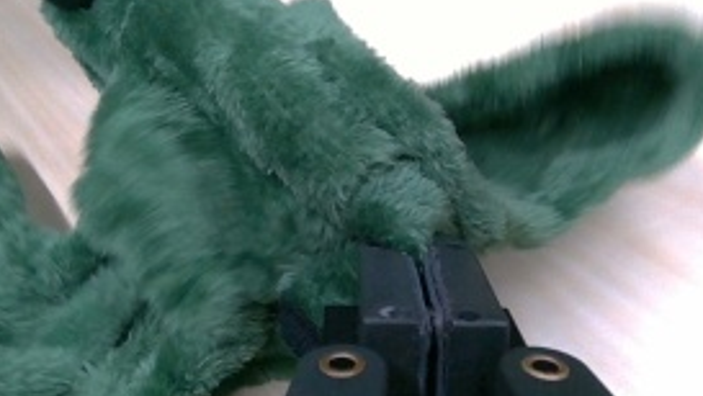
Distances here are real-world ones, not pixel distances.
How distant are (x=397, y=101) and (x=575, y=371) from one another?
62 millimetres

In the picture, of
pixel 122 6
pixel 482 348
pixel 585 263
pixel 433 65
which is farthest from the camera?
pixel 433 65

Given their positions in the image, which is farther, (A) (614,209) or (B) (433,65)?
(B) (433,65)

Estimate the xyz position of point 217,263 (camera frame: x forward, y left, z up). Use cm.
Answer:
(11.4, 2.7, -1.4)

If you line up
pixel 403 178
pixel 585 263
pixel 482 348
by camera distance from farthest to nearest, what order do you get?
pixel 585 263
pixel 403 178
pixel 482 348

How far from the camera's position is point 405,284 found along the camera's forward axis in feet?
0.276

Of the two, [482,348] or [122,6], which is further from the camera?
[122,6]

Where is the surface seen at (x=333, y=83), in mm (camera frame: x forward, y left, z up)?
(114, 4, 23)

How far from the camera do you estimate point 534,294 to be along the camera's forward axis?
0.187 metres

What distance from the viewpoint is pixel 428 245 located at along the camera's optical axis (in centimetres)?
9.5

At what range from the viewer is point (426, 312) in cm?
7.8

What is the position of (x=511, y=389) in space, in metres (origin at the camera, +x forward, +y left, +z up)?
(0.064, -0.019, -0.022)

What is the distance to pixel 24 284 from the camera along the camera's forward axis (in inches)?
6.29

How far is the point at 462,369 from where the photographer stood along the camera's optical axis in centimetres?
7.4

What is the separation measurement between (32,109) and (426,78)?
16.6 cm

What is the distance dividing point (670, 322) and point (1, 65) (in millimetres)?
286

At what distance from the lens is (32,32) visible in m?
0.262

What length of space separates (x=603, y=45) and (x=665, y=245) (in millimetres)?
93

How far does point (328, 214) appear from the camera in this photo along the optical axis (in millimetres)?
103

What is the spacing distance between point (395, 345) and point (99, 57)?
0.399ft

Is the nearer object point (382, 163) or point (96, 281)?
point (382, 163)

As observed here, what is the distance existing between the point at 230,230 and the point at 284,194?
0.050 feet

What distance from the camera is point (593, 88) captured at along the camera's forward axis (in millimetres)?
163
